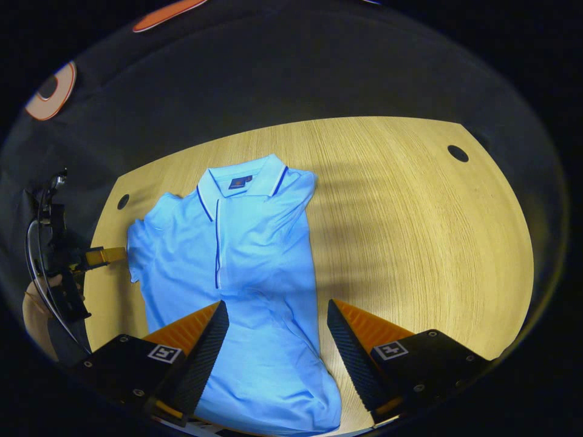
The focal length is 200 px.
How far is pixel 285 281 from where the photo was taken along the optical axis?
8.71 inches

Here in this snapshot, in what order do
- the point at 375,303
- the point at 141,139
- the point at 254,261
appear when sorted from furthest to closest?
1. the point at 141,139
2. the point at 254,261
3. the point at 375,303

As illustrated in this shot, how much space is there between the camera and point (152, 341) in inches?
2.40

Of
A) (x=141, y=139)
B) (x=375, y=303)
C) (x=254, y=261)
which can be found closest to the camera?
(x=375, y=303)

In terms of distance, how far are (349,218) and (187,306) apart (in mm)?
271

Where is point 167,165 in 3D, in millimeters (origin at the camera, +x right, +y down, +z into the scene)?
(-312, -156, 399)

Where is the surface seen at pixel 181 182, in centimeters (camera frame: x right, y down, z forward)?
(-23.3, -9.0, 35.6)

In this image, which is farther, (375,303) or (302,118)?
(302,118)

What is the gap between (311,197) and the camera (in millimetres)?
283

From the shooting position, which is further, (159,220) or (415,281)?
(159,220)

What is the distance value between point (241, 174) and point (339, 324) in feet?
1.004

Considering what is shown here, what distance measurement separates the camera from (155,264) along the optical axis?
0.263m

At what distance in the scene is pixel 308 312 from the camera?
0.199 m

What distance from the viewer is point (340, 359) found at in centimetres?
16.4

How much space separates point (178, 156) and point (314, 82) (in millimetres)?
379

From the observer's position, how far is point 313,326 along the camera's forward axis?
0.625 ft

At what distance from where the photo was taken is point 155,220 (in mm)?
309

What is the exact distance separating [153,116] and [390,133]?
0.512 m

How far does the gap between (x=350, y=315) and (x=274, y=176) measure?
0.830 feet

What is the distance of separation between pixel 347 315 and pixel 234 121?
1.447ft

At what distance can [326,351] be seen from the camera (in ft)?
0.570

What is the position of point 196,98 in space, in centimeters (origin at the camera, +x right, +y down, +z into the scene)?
(-17.8, -27.3, 27.4)
